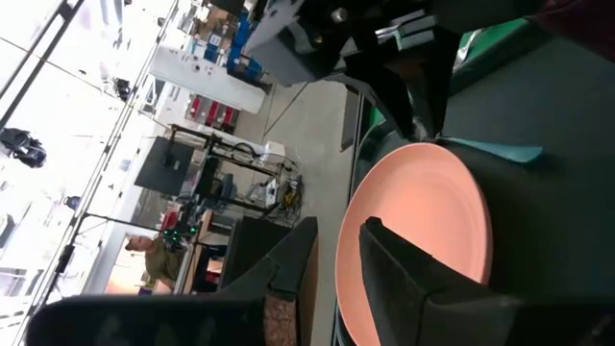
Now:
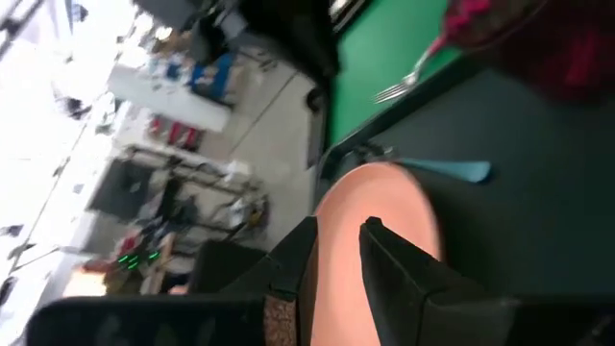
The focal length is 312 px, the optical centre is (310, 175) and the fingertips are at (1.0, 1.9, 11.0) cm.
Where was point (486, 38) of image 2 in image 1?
[561, 3]
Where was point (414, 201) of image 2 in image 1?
[461, 183]
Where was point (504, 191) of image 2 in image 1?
[564, 176]
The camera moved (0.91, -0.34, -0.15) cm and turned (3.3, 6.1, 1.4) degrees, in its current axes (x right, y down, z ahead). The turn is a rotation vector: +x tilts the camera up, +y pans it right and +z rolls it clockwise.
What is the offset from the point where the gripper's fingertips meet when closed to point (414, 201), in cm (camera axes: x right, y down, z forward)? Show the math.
In image 1: (461, 183)
Lens distortion: small
Without the rotation = (461, 183) rotated by (-3.3, -6.1, -1.4) degrees = (423, 197)
Disparity in x = 423 - 414 = 9 px, too small to triangulate
Estimated depth ≈ 34.0 cm
Right of the camera = (x - centre x) · depth / focal length = (414 - 310) · 34.0 / 312 = 11.3 cm
Down from the camera = (y - centre y) · depth / focal length = (201 - 175) · 34.0 / 312 = 2.8 cm
From the fingertips = (right, down, depth) - fingertips = (11.3, 2.8, 34.0) - (1.0, 1.9, 11.0) = (10.3, 0.9, 23.0) cm
Would the fingertips close on that exact spot? no
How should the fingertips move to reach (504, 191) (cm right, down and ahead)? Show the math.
In image 1: (564, 176)
Lens distortion: small, but the point shifts too little to triangulate reliably
Estimated depth ≈ 28.2 cm
Right of the camera ≈ 17.7 cm
Down from the camera ≈ 1.4 cm
From the fingertips = (right, down, depth) - fingertips = (17.7, 1.4, 28.2) - (1.0, 1.9, 11.0) = (16.7, -0.5, 17.2) cm
Would the fingertips close on that exact spot? no
